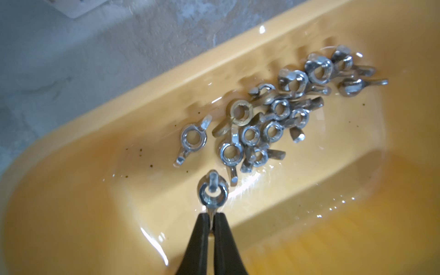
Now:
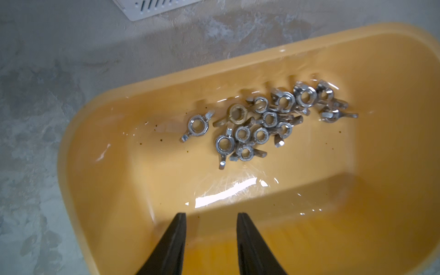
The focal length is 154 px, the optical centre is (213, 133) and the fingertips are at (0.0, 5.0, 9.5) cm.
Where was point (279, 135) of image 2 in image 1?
[296, 127]
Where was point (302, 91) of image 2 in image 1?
[316, 65]
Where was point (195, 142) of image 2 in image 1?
[194, 159]
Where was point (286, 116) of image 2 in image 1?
[302, 102]
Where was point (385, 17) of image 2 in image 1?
out of view
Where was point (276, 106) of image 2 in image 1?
[288, 92]
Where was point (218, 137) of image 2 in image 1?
[222, 146]
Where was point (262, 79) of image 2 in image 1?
[264, 61]
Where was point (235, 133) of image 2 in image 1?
[241, 136]
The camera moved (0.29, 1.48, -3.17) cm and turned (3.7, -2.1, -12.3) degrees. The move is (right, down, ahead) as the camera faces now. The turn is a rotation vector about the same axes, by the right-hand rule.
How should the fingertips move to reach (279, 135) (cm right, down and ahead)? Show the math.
Same point in image 1: (296, 127)
Lens distortion: small
Corrected for the turn = (296, 127) rotated by (-3.7, 2.1, 12.3) degrees = (302, 156)
Shift in x = 302 − 279 = 23 px
Pixels from centre = 302 − 213 = 89 px
Depth = (focal length × move right − pixels from centre × move ahead) / shift = (154 × 0.29 − 89 × (-3.17)) / 23 = (44.66 − (-282.13)) / 23 = 326.79 / 23 = 14.2 cm
Right of the camera = (x − centre x) × depth / focal length = (279 − 213) × 14.2 / 154 = 6.1 cm
Down from the camera = (y − centre y) × depth / focal length = (135 − 133) × 14.2 / 154 = 0.2 cm
Offset = (right, down, depth) − fingertips = (6.1, 0.2, 14.2) − (0.0, 5.0, 9.5) = (6.1, -4.8, 4.7) cm
Between the fingers? no
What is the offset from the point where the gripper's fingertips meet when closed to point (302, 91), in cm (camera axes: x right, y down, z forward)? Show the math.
Same point in image 1: (316, 65)
Lens distortion: small
Corrected for the turn = (316, 65) rotated by (-3.7, 2.1, 12.3) degrees = (333, 99)
Shift in x = 333 − 302 = 31 px
Pixels from centre = 333 − 213 = 120 px
Depth = (focal length × move right − pixels from centre × move ahead) / shift = (154 × 0.29 − 120 × (-3.17)) / 31 = (44.66 − (-380.4)) / 31 = 425.06 / 31 = 13.7 cm
Right of the camera ≈ 8.0 cm
Down from the camera ≈ -3.5 cm
Offset = (right, down, depth) − fingertips = (8.0, -3.5, 13.7) − (0.0, 5.0, 9.5) = (8.0, -8.5, 4.2) cm
Between the fingers? no
